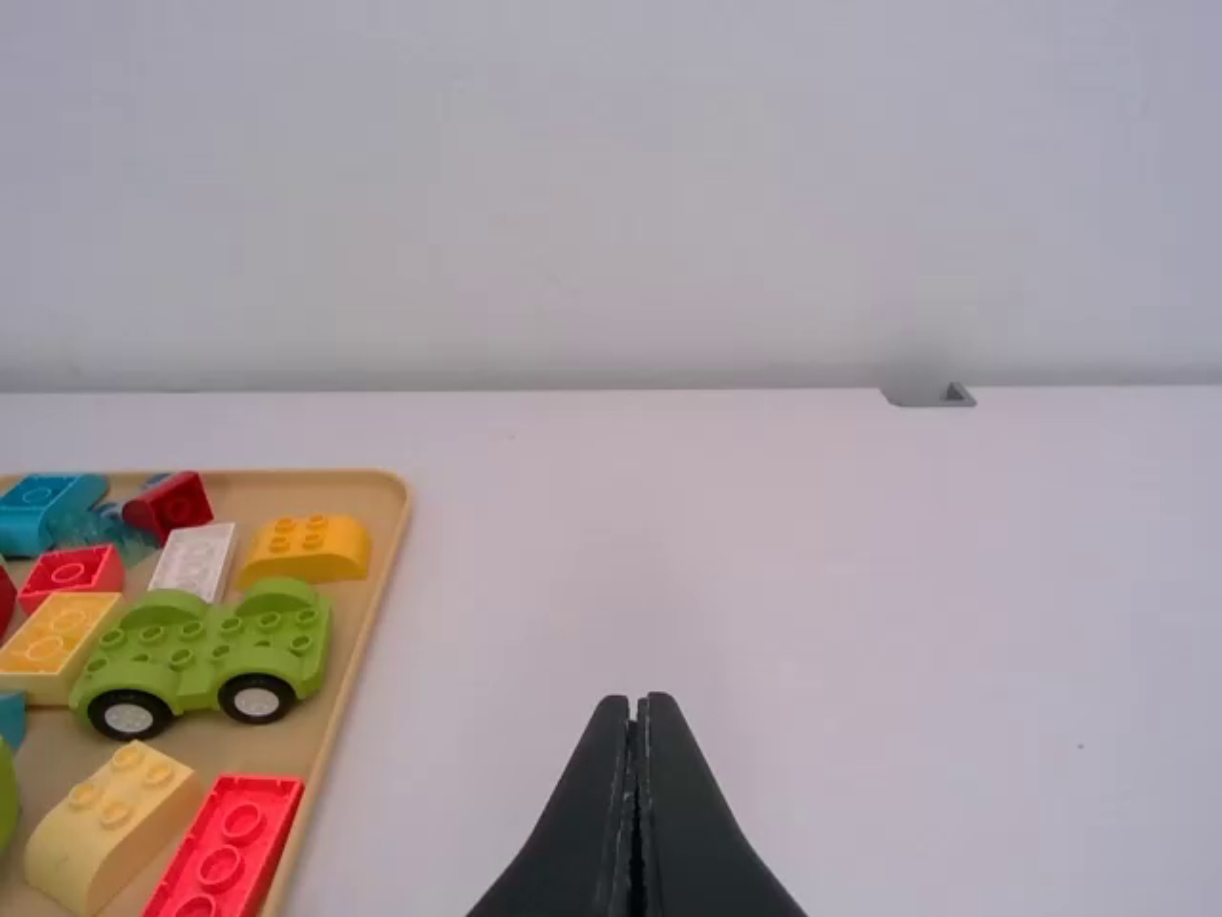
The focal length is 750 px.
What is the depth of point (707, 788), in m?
0.067
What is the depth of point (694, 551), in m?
0.409
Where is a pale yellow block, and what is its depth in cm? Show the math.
Pixel: (113, 831)
Edges: (72, 790), (147, 861)
Span in the image = √((147 - 72)² + (861 - 790)²) = 103 px
Real span ≈ 3.7 cm
Distance from the camera = focal length × real span / span in the image = 750 × 3.7 / 103 = 26.9 cm
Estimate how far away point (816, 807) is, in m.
0.285
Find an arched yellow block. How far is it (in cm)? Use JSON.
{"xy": [310, 551], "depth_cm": 37.4}
